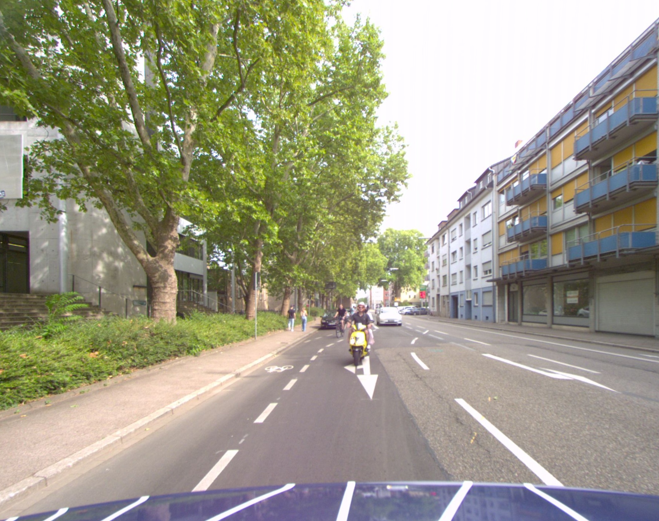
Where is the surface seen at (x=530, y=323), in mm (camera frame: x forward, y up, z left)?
(23434, -4477, -14539)

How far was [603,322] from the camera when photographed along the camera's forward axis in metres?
16.3

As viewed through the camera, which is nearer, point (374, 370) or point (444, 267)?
point (374, 370)

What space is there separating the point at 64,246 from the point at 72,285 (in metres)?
1.90

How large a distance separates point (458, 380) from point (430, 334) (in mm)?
12404

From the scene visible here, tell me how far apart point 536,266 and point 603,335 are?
6311 millimetres

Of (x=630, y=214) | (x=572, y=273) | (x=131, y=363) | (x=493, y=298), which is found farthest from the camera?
(x=493, y=298)

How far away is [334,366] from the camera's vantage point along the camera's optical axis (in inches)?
379

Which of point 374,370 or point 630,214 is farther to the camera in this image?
point 630,214

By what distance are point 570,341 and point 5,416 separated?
1908cm

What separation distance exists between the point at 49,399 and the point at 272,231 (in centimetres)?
1100

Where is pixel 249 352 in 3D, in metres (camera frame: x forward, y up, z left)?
(12.71, -3.45, 2.95)

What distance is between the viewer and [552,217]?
21.6m

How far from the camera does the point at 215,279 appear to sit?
47.4 meters

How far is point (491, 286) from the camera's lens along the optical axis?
3062 centimetres

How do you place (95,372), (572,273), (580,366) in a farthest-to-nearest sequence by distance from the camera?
1. (572,273)
2. (580,366)
3. (95,372)

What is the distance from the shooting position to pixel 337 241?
3928 centimetres

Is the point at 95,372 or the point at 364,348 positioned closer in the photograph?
the point at 95,372

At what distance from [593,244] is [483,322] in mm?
16187

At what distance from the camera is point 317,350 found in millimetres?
13416

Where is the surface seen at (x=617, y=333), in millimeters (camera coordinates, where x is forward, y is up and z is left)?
(15448, -3484, -14018)

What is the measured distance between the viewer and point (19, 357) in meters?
5.86

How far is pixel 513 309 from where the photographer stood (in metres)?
26.1
